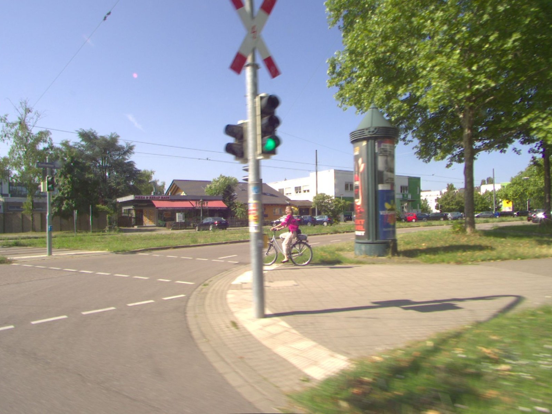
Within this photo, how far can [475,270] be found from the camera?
32.0 feet

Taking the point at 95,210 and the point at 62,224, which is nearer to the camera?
the point at 95,210

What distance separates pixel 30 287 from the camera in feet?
24.1

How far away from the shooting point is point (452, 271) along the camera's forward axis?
372 inches

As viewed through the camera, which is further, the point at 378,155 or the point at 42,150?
the point at 42,150

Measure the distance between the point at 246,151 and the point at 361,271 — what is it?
19.3 feet

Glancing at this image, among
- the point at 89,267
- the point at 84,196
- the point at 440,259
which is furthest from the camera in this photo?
the point at 84,196

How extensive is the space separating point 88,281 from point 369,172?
918cm

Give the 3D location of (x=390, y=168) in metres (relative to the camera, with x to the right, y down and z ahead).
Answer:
(4.01, -1.30, 12.03)

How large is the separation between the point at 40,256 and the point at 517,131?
68.5 ft

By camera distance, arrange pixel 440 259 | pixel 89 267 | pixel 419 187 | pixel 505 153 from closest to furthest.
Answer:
pixel 89 267 → pixel 440 259 → pixel 505 153 → pixel 419 187

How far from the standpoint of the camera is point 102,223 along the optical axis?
41211 millimetres

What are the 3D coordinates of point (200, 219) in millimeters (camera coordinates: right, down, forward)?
(-10403, 1693, 46666)

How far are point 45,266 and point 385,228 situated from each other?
1115cm

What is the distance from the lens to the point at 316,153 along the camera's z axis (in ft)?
175

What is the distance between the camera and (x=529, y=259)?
11.5m

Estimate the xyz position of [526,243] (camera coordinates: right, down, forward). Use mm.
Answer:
(10738, 1499, 14731)

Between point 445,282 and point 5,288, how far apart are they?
384 inches

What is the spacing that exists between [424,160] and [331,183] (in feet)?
132

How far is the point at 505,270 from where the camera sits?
967 centimetres

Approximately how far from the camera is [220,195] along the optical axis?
5432 cm

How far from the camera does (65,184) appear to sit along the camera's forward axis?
34.7 m

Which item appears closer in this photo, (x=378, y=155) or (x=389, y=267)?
(x=389, y=267)
